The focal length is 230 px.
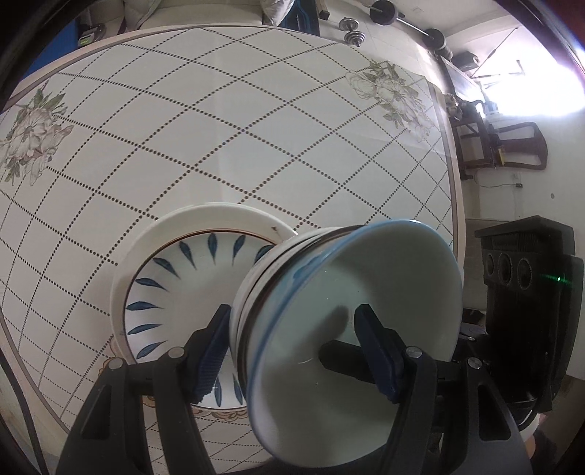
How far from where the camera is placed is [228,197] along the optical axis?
20.0cm

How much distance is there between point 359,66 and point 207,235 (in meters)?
0.31

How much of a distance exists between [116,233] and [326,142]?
23.9cm

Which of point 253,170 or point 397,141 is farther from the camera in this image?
point 397,141

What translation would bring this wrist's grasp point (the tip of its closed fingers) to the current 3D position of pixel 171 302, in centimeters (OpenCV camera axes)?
(-10.6, 1.2, 3.9)

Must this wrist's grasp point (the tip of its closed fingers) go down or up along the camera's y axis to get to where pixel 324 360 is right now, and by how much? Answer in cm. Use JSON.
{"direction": "down", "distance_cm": 3.7}

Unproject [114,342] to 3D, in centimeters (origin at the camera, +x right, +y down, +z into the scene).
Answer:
(-19.2, 10.1, 16.7)

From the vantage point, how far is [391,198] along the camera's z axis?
0.907 ft

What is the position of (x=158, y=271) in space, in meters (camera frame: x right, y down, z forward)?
(-0.108, 0.018, 0.154)

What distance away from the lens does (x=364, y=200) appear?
0.851 ft

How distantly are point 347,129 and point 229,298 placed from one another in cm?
23.1

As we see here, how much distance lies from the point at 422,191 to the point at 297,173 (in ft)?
0.70

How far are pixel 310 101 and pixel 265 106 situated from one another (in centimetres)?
5.5

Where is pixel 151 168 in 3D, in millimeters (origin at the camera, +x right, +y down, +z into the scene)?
(-133, -74, 168)

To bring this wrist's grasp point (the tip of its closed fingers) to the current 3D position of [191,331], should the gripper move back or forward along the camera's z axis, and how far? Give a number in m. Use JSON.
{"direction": "forward", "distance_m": 0.050}

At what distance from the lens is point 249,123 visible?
198mm

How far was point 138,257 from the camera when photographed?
136mm

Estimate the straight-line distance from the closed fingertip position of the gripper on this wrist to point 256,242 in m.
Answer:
0.07

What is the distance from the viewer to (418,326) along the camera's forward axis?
0.410 feet

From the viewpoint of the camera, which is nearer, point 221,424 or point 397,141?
point 221,424

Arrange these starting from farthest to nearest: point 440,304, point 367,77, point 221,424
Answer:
1. point 367,77
2. point 221,424
3. point 440,304

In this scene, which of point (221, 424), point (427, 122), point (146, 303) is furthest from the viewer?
point (427, 122)

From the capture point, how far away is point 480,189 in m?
1.42

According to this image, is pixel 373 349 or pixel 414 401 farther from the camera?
pixel 373 349

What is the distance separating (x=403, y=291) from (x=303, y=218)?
13.4 centimetres

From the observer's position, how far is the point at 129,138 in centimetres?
15.4

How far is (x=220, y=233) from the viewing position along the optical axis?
16.0 cm
